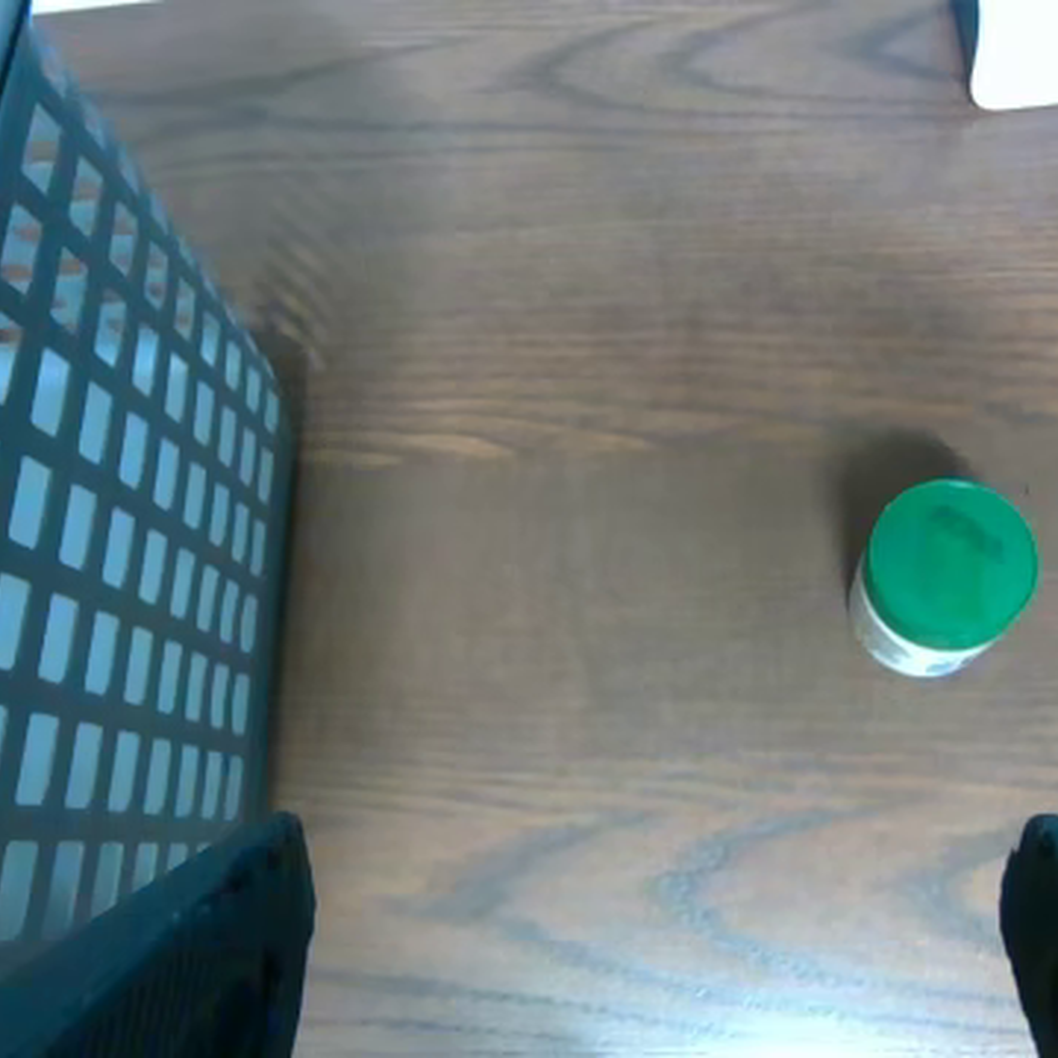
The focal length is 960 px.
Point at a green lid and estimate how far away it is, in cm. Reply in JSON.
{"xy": [953, 562], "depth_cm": 37.2}
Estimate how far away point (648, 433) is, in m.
0.49
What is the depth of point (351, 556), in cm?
48.7
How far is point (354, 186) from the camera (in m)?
0.56
